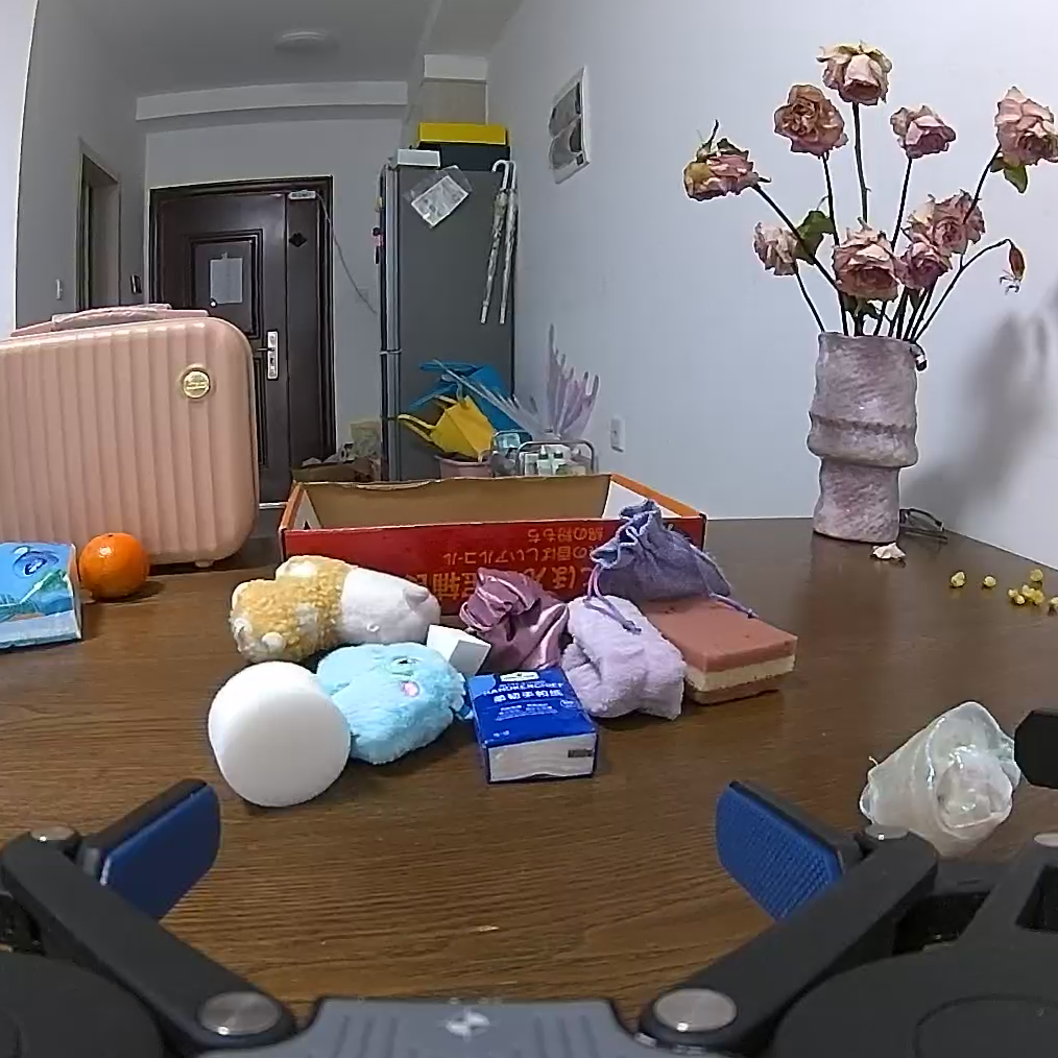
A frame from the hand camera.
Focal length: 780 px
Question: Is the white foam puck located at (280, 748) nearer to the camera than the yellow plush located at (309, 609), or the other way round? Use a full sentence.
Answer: In the comparison between the yellow plush located at (309, 609) and the white foam puck located at (280, 748), the closer to the camera is the white foam puck.

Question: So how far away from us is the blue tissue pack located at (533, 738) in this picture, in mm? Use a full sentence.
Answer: In this image, the depth of the blue tissue pack located at (533, 738) is roughly 355 millimeters.

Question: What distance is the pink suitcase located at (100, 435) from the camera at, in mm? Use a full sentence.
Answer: The pink suitcase located at (100, 435) has a depth from the camera of 653 millimeters.

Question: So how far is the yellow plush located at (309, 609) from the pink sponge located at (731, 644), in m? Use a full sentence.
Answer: The estimated distance from the pink sponge located at (731, 644) to the yellow plush located at (309, 609) is 0.259 meters.

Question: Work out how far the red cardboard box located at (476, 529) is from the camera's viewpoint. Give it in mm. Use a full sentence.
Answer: The distance between the lens and the red cardboard box located at (476, 529) is 571 millimeters.

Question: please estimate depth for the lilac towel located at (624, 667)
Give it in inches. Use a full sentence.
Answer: Looking through the camera, the lilac towel located at (624, 667) is about 15.9 inches away.

